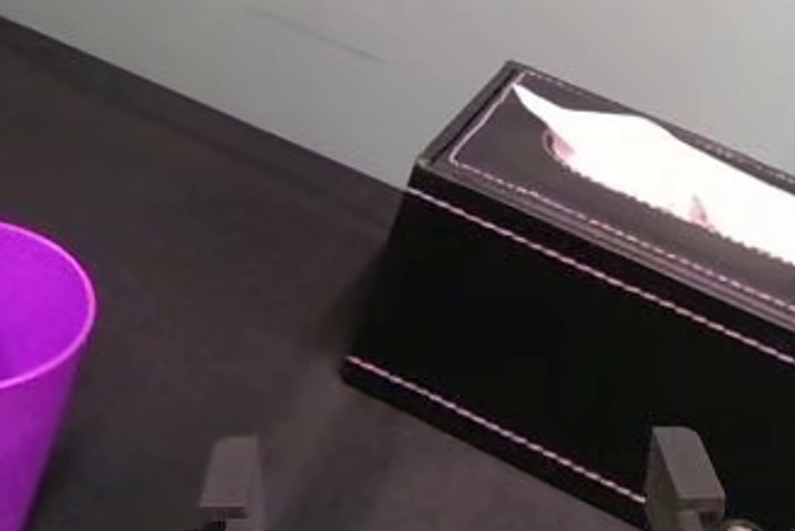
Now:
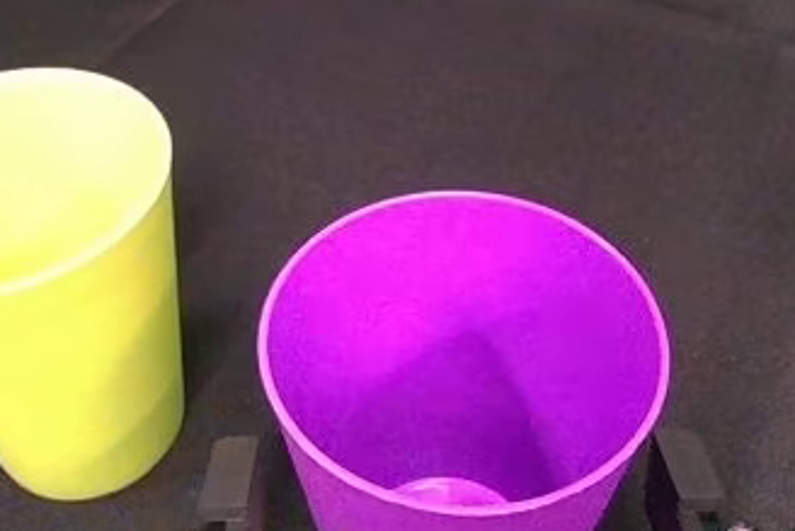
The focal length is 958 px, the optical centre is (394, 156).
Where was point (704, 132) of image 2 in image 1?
[257, 262]
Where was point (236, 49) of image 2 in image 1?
out of view
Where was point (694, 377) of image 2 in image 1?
[183, 426]
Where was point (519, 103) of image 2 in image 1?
[117, 218]
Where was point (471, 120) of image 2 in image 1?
[71, 223]
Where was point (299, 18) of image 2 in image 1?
out of view
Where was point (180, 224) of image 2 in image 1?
out of view
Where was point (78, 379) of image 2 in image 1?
out of view
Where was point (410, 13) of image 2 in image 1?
[50, 136]
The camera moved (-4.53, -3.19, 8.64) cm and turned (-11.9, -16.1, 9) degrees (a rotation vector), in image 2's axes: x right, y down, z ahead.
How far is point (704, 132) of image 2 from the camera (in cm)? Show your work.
In image 1: (257, 262)
Lens distortion: small
With the camera's turn undone = (257, 262) rotated by (11.9, 16.1, -9) degrees = (530, 61)
Parallax in x = 530 − 704 = -174 px
Pixels from centre = 530 − 394 = 136 px
Depth = (focal length × move right − pixels from centre × move ahead) ÷ parallax = (958 × (-4.53) − 136 × 8.64) ÷ (-174) = (-4339.74 − 1175.04) ÷ (-174) = -5514.78 ÷ (-174) = 31.7 cm
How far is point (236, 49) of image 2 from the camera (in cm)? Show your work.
In image 1: out of view, so can't triangulate
Estimated depth ≈ 35.2 cm
